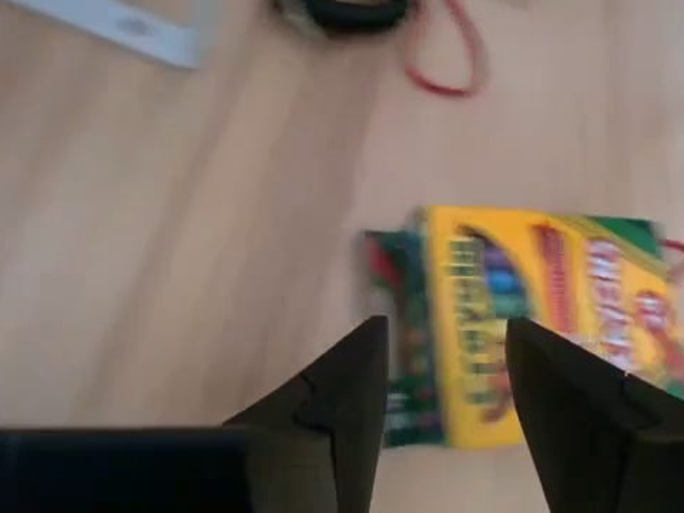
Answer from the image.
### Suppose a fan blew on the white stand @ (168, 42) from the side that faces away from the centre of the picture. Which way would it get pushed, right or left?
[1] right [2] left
[1]

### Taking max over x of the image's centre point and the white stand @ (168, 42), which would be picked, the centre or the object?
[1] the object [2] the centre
[2]

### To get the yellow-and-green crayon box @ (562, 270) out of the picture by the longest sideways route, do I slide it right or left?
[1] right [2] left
[2]

